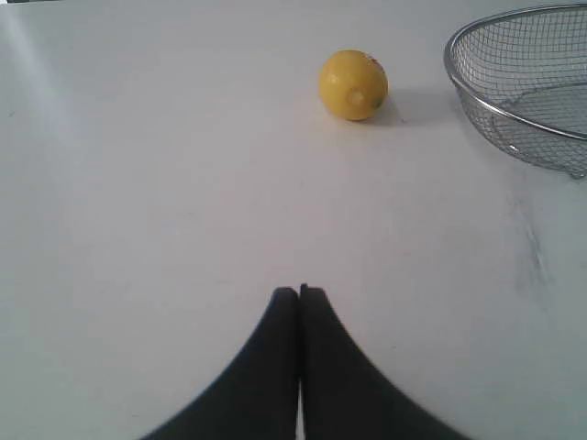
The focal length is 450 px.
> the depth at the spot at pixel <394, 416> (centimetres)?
6.4 centimetres.
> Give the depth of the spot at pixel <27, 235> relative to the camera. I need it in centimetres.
32.0 centimetres.
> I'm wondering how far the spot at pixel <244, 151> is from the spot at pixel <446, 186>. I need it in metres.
0.166 metres.
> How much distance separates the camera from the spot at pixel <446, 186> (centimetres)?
34.5 centimetres.
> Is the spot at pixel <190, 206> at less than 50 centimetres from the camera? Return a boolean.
True
